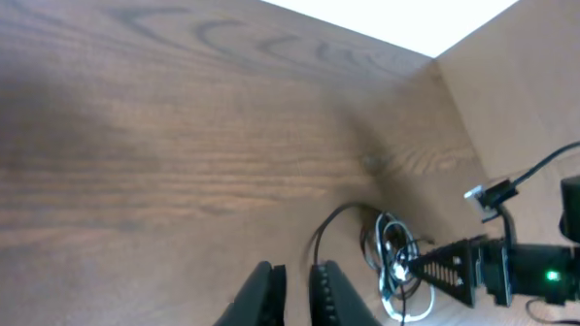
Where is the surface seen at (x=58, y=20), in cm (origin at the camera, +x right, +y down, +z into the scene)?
(-23.4, -14.4, 32.5)

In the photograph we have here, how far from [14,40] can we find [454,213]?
0.755 metres

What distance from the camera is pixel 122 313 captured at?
265 mm

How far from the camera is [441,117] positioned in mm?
833

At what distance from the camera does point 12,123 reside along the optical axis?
270 mm

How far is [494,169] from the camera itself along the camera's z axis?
866mm

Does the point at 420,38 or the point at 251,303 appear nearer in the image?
the point at 251,303

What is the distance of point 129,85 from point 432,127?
2.236ft

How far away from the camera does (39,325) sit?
0.233m

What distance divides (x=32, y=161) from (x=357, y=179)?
41.2 centimetres

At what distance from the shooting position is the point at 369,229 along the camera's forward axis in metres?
0.490

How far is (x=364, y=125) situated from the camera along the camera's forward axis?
0.592m

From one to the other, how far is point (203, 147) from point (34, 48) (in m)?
0.179

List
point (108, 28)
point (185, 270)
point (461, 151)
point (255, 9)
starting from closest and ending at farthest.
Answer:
point (185, 270), point (108, 28), point (255, 9), point (461, 151)

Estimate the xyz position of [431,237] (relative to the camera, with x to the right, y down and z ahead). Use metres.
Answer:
(0.270, 0.141, 0.589)

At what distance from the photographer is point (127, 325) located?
10.38 inches

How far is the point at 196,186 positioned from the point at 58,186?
122 millimetres

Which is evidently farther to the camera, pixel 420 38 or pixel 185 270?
pixel 420 38

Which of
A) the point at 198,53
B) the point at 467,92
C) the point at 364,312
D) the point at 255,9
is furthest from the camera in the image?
the point at 467,92

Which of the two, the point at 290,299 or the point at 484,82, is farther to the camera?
the point at 484,82

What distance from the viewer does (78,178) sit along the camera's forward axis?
28.3cm

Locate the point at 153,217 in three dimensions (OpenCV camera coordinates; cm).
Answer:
(-13.2, 5.3, 30.8)

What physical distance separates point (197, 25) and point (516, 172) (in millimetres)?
861
